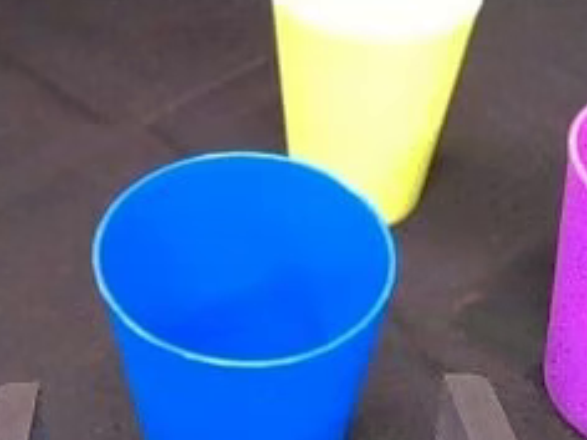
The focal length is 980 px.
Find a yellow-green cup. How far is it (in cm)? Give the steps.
Position in the image: (376, 11)
Edge pixels: (277, 42), (450, 96)
Size in pixels = √((450 - 277)² + (96 - 42)²) = 181 px
Actual size ≈ 5.5 cm
Depth = focal length × actual size / size in pixels = 980 × 5.5 / 181 = 29.8 cm
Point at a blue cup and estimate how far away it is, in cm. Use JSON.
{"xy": [244, 269], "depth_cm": 24.9}
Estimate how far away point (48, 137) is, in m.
0.374
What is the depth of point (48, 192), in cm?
34.9
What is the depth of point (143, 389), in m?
0.206
